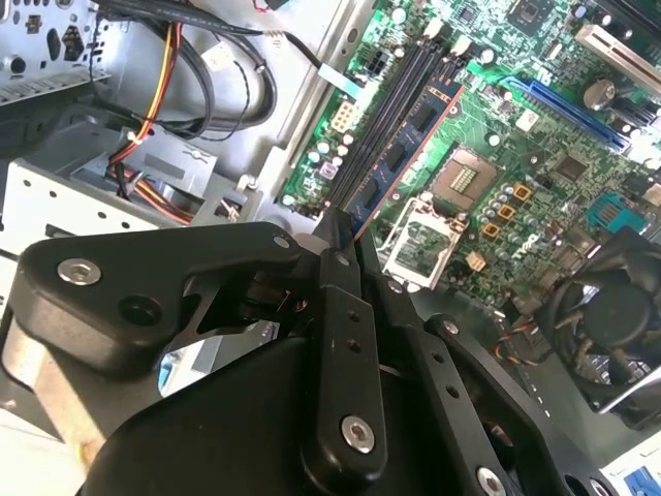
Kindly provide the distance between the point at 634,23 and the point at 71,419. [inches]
around 13.6 inches
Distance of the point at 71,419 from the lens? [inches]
around 2.4 inches
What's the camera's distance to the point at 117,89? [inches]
around 11.5 inches
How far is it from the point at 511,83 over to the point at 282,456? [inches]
around 11.1 inches
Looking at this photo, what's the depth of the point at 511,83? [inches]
around 10.6 inches
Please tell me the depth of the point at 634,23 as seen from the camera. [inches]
around 10.1 inches
